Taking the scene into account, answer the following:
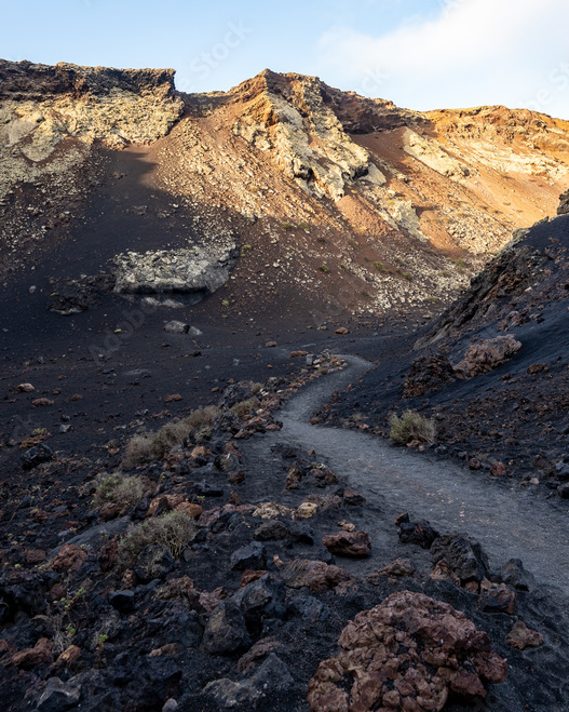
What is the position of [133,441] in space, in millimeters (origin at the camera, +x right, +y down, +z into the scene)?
(-3539, 1923, 11951)

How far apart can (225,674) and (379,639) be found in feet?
3.76

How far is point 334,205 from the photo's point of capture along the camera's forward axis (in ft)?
160

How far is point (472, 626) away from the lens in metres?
3.44

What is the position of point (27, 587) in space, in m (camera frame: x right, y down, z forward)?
(-2.56, 2.27, 5.31)

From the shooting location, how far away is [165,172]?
143ft

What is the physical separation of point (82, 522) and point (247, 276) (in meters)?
30.7

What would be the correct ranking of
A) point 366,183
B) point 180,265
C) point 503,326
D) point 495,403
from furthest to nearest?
point 366,183
point 180,265
point 503,326
point 495,403

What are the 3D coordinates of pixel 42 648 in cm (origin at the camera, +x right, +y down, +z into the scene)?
(-194, 233, 432)

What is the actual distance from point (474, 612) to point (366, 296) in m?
36.2

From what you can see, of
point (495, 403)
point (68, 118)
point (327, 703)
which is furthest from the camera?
point (68, 118)

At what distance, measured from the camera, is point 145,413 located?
16976 millimetres

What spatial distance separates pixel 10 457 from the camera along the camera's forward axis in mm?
13349

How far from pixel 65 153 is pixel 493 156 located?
58.6 metres

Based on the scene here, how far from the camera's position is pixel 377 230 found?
47653 mm

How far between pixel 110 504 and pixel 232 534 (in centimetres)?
292

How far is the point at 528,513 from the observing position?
22.1ft

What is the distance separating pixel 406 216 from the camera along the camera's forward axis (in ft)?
170

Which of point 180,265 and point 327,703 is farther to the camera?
point 180,265

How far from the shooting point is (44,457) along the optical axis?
41.6 feet

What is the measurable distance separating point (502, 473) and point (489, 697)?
5481mm

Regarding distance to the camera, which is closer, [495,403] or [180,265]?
[495,403]

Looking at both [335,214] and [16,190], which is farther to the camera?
[335,214]
